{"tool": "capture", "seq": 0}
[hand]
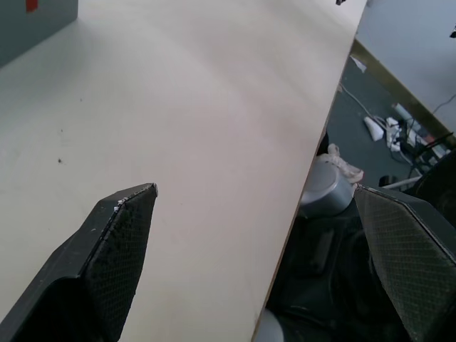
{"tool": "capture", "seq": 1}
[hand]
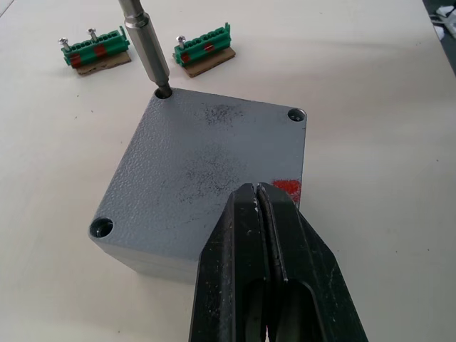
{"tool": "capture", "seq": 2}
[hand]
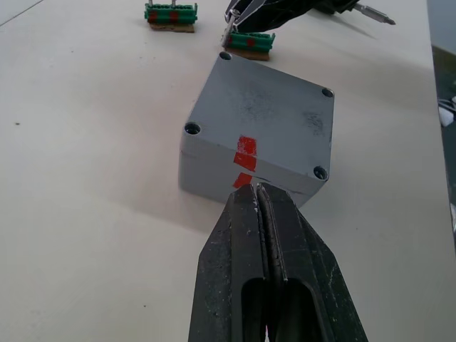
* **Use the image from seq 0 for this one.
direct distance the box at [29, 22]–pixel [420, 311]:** 22 cm.
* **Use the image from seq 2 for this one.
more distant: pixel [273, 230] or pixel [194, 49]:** Pixel [194, 49].
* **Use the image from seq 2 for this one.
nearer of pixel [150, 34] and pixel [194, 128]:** Pixel [194, 128].
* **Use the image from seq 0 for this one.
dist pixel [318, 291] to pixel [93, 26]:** 30 cm.
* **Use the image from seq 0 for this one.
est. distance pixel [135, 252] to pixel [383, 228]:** 7 cm.
